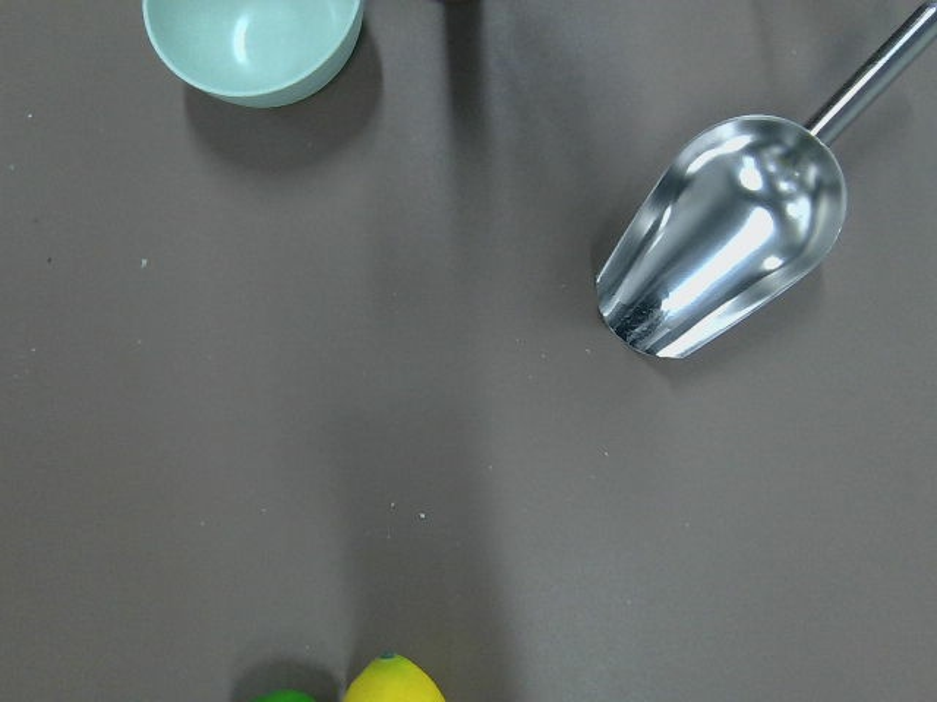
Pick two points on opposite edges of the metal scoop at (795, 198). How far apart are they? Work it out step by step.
Real span: about 8.9 cm
Endpoints: (739, 117), (830, 248)
Apparent span = sqrt((830 - 739)^2 + (248 - 117)^2) = 160 px
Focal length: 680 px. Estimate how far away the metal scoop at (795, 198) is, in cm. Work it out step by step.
Depth = focal length * real span / apparent span = 680 * 8.9 / 160 = 37.8 cm
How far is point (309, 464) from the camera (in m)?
0.424
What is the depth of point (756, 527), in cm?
39.3
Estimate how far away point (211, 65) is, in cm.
43.4
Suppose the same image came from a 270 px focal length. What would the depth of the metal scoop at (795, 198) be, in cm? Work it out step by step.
Depth = focal length * real span / apparent span = 270 * 8.9 / 160 = 15.0 cm
